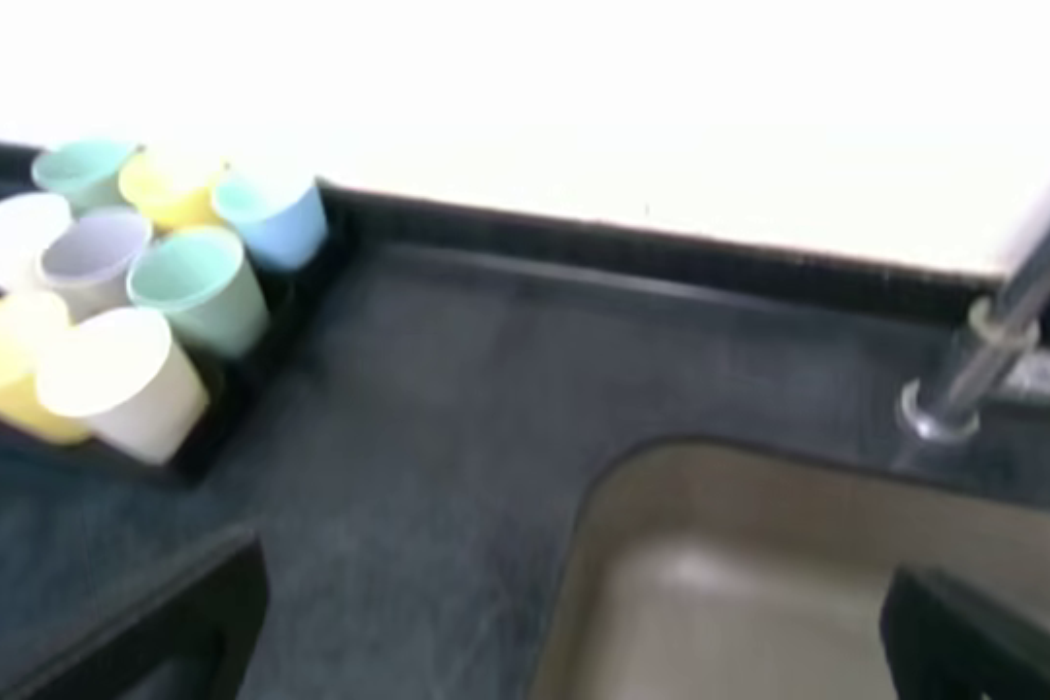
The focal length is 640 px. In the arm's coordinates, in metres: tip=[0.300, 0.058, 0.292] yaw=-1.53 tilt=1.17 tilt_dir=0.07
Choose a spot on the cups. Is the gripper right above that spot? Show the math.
Cups: at (121, 370)
Spot straight below the gripper: below the picture
Gap right in the picture: about -0.288 m
Gap up in the picture: about 0.190 m
Picture right, in the arm's axes = (cos(yaw), sin(yaw)) = (cos(-1.53), sin(-1.53)) = (0.041, -0.999)
Picture up, in the arm's axes = (-sin(yaw), cos(yaw)) = (0.999, 0.041)
Move = gap right * picture right + gap up * picture up = -0.288 * (0.041, -0.999) + 0.190 * (0.999, 0.041) = (0.178, 0.296) m
Goal = tip + move = (0.300, 0.058) + (0.178, 0.296) = (0.478, 0.354) m
Distance to move = sqrt(0.178^2 + 0.296^2) = 0.345 m
Lined up (within 0.02 m)? 0.345 >= 0.02, so no
